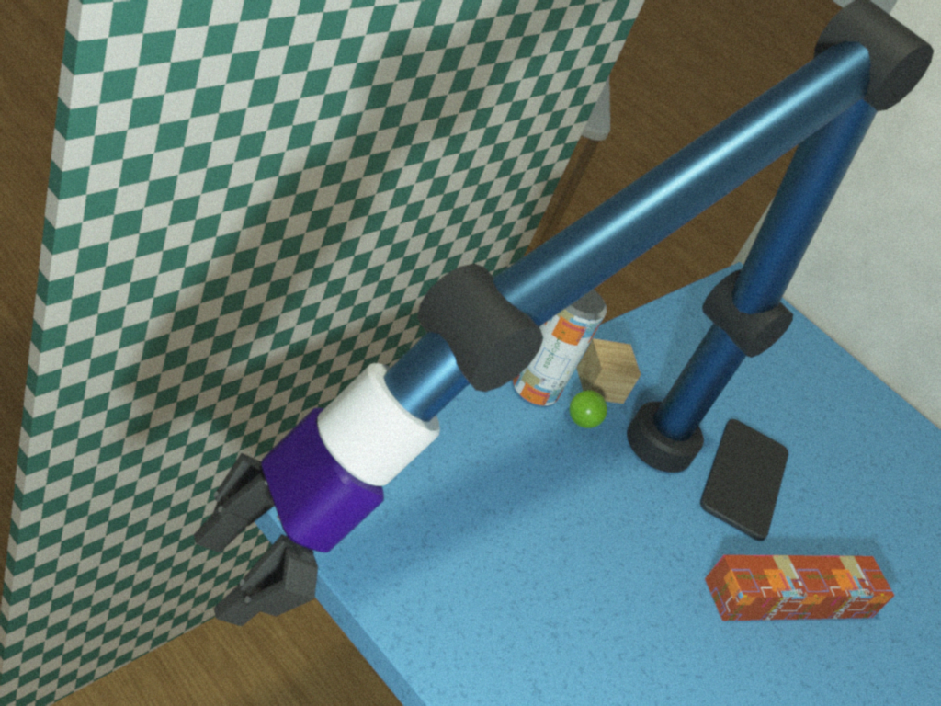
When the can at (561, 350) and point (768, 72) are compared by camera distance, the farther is point (768, 72).
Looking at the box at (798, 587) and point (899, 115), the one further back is point (899, 115).
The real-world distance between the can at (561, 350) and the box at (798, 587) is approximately 12.6 inches.
